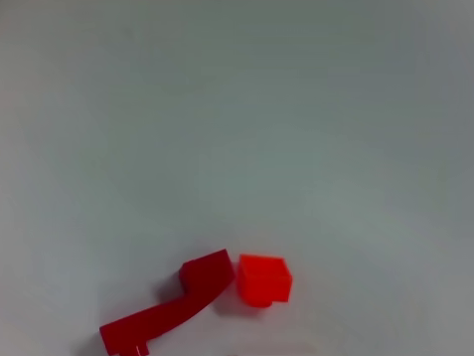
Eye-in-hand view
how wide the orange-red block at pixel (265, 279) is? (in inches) ~0.7 inches
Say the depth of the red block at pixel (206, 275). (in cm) ~19.5 centimeters
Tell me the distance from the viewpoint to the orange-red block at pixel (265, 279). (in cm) ~19.4 centimeters
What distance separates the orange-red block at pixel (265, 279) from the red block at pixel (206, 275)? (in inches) ~0.8 inches
